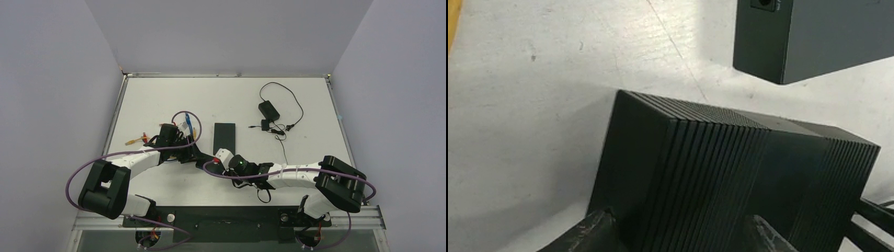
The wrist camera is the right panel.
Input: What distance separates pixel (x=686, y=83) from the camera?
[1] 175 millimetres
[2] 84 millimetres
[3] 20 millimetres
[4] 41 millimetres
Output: 1
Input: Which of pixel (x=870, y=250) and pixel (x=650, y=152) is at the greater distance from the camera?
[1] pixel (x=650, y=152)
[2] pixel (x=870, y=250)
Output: 2
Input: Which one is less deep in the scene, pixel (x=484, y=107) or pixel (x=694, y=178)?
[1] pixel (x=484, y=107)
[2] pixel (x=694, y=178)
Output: 1
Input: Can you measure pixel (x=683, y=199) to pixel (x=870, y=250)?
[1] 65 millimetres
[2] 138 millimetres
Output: 2
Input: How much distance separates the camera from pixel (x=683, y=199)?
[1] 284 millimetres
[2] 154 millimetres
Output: 2
